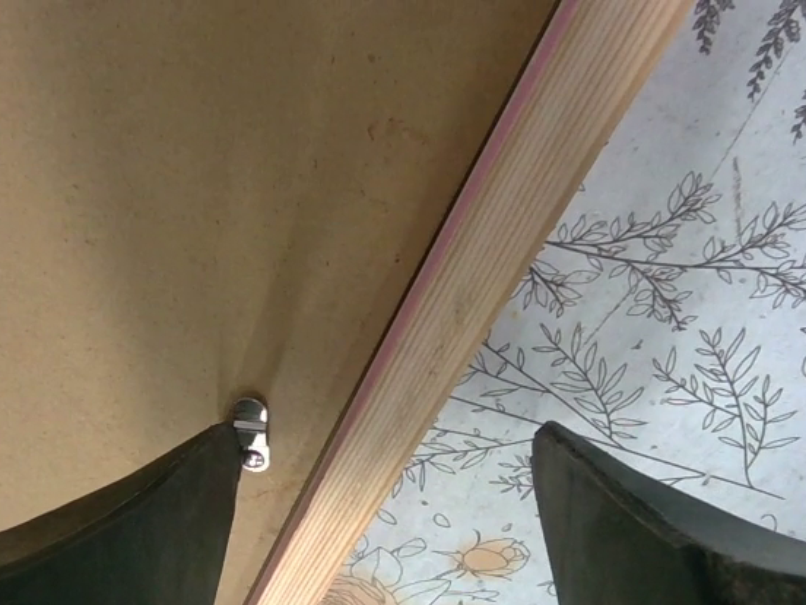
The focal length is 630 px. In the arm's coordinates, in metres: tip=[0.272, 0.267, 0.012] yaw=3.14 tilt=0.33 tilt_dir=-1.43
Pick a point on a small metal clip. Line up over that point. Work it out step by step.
Small metal clip: pixel (250, 412)
Where the gripper would land: (383, 435)
Offset right in the picture ≈ -0.032 m
Offset up in the picture ≈ 0.004 m
Picture right, in the arm's axes = (cos(yaw), sin(yaw)) = (cos(3.14), sin(3.14)) = (-1.000, 0.002)
Picture up, in the arm's axes = (-sin(yaw), cos(yaw)) = (-0.002, -1.000)
Move = offset right * picture right + offset up * picture up = -0.032 * (-1.000, 0.002) + 0.004 * (-0.002, -1.000) = (0.032, -0.004) m
Target = tip + move = (0.272, 0.267) + (0.032, -0.004) = (0.304, 0.263) m
Length of the move = sqrt(0.032^2 + (-0.004)^2) = 0.032 m
Lined up to begin with (within 0.02 m)? 0.032 >= 0.02, so no
